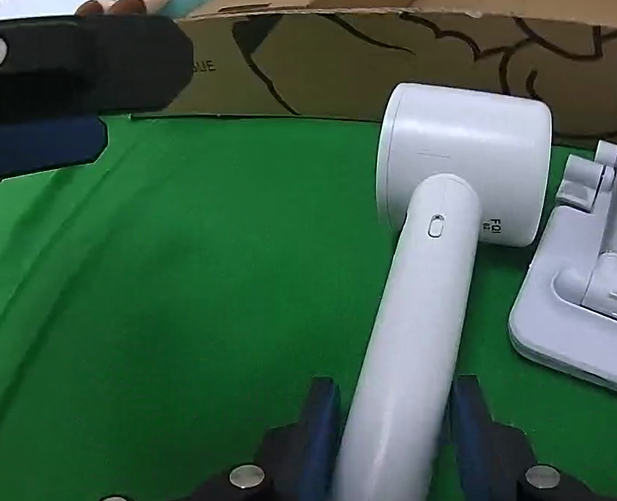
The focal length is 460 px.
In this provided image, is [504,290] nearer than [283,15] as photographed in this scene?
Yes

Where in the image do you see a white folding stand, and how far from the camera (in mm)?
[609, 298], 127 mm

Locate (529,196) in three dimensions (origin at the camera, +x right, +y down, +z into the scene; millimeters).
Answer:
(72, -18, 136)

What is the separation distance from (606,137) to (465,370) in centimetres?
15.0

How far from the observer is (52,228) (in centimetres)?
26.4

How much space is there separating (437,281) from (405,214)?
0.121 ft

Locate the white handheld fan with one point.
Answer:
(431, 268)

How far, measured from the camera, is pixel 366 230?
192 millimetres

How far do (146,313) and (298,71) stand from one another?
15.5 centimetres

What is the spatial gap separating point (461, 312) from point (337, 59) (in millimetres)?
165

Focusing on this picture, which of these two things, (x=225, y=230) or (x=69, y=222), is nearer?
(x=225, y=230)

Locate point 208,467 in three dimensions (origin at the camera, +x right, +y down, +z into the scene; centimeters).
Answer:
(-3.8, 7.4, 14.3)

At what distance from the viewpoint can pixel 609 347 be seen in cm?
12.4

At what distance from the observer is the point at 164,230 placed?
0.735 ft

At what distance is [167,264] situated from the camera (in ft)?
0.681

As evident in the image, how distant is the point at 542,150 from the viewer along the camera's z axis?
132mm

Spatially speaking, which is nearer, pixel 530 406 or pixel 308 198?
pixel 530 406

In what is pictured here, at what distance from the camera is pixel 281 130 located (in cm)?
25.9

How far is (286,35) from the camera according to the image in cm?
23.1
